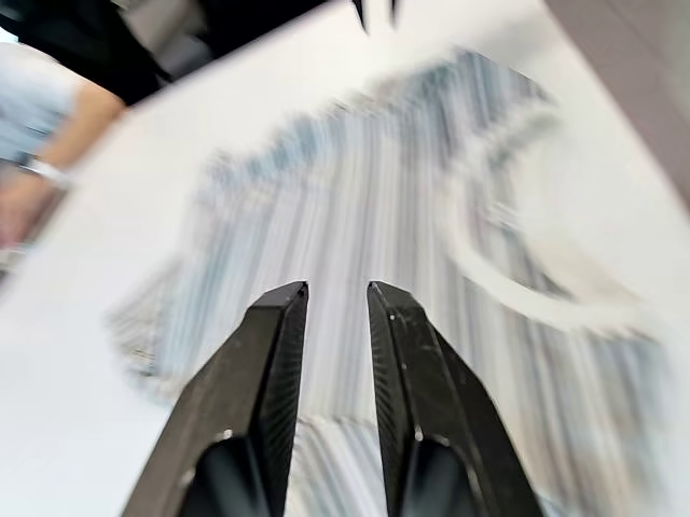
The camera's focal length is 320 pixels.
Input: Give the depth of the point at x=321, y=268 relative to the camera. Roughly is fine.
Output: Estimated at 0.25 metres.
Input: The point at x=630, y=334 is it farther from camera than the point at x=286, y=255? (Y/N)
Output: N.
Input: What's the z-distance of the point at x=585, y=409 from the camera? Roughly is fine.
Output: Maybe 0.15 metres.
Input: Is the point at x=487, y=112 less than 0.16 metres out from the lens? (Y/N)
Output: N.
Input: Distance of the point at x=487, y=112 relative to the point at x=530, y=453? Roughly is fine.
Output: Approximately 0.25 metres.
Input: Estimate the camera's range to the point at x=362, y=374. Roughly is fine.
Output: Its depth is about 0.19 metres.
